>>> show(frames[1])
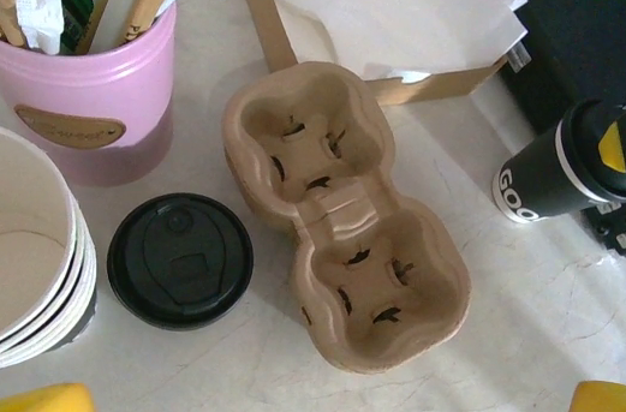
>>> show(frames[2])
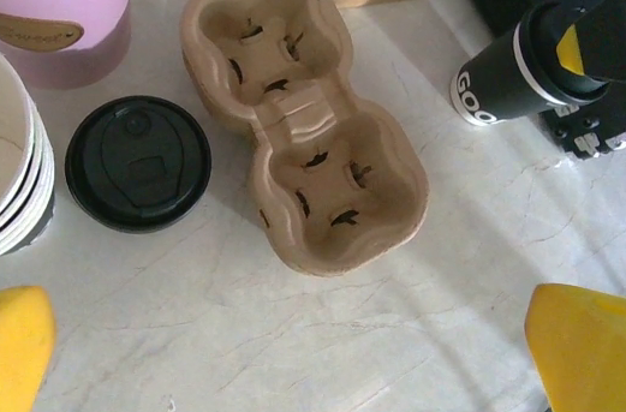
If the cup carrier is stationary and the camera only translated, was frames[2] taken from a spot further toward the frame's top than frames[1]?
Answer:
no
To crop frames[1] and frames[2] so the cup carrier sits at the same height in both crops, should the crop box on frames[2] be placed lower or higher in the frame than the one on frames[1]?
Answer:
higher
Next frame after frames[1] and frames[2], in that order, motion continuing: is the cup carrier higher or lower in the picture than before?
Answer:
higher
